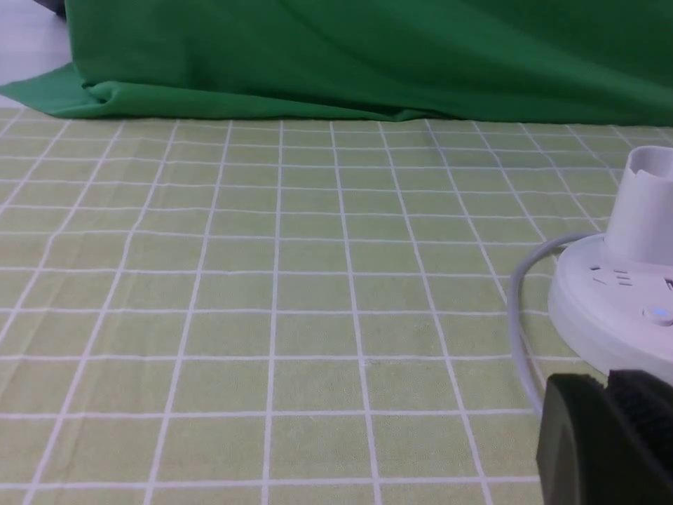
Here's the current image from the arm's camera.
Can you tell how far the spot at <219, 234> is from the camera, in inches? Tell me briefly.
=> The spot at <219, 234> appears at a camera distance of 17.4 in.
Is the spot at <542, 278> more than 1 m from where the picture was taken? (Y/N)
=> N
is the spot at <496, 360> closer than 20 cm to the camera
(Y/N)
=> N
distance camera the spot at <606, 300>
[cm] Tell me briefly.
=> The spot at <606, 300> has a depth from the camera of 34.2 cm.
